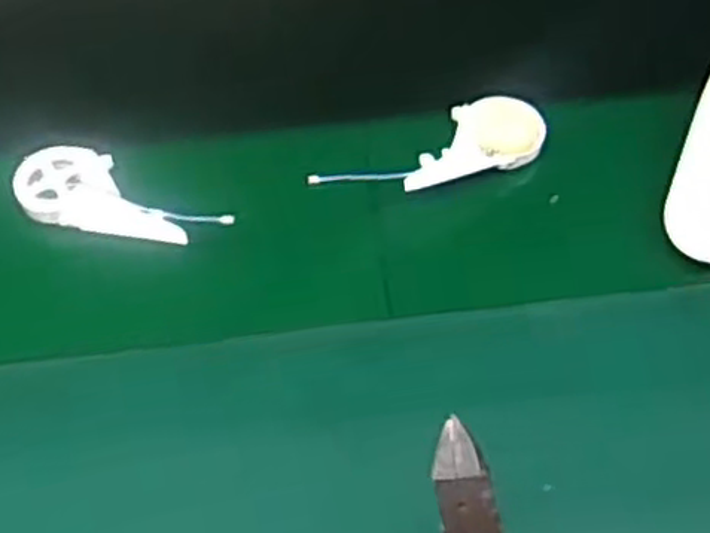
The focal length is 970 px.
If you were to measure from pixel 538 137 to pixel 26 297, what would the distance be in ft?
1.02

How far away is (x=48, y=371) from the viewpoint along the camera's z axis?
0.47m

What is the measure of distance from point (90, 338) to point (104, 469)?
0.457ft

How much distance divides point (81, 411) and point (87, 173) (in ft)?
0.42

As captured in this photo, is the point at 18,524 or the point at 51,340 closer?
the point at 18,524

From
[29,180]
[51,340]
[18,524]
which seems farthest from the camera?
[51,340]

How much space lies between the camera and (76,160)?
0.51 metres

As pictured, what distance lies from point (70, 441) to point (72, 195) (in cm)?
12.6

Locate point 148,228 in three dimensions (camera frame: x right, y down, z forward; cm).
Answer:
(-10.6, -1.9, 49.9)

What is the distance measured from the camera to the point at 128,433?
461 millimetres

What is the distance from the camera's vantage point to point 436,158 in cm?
50.2

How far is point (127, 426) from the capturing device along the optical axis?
46.2 centimetres

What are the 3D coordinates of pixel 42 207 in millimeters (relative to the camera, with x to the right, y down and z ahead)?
(-158, -30, 498)

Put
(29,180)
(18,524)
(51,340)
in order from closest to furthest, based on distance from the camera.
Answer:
1. (18,524)
2. (29,180)
3. (51,340)

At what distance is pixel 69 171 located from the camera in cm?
50.7

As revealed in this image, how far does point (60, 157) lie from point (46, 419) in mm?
138

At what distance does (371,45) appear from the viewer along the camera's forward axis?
0.88 m

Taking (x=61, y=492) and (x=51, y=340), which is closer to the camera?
(x=61, y=492)

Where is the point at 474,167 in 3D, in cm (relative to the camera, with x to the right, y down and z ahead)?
(6.3, -5.2, 50.5)

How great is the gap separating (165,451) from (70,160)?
164 mm

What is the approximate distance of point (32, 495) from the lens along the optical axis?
449 millimetres

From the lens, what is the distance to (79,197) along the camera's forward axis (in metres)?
0.50
